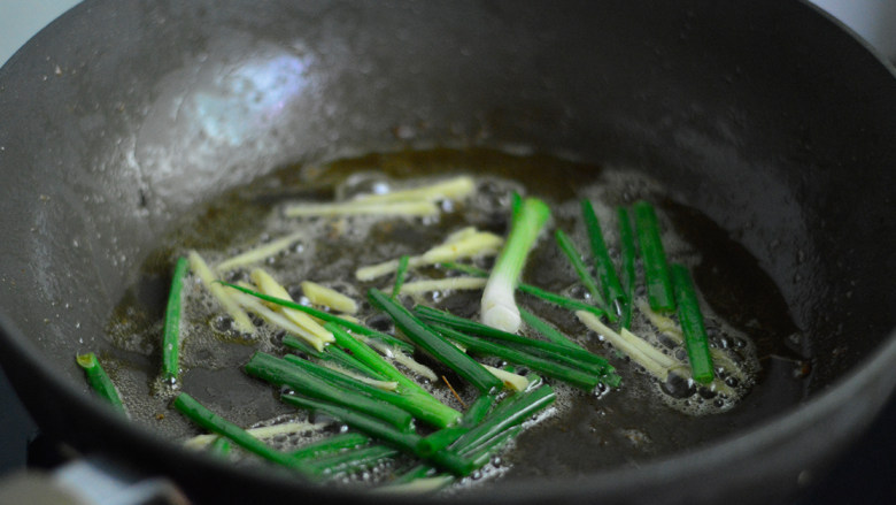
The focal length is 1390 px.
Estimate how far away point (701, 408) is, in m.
0.345
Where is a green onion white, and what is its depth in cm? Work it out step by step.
Position in the image: (512, 266)
Opposite edges: (493, 326), (534, 198)
Size in the image = √((534 − 493)² + (326 − 198)²) = 134 px
Real size ≈ 3.7 cm
Depth = focal length × real size / size in the image = 1390 × 3.7 / 134 = 38.4 cm
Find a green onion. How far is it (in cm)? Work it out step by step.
Position in the image: (324, 318)
Opposite edges: (218, 281), (411, 347)
Size in the image = √((411 − 218)² + (347 − 281)²) = 204 px
Real size ≈ 5.2 cm
Depth = focal length × real size / size in the image = 1390 × 5.2 / 204 = 35.4 cm
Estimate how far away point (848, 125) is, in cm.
36.9
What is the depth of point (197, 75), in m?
0.406
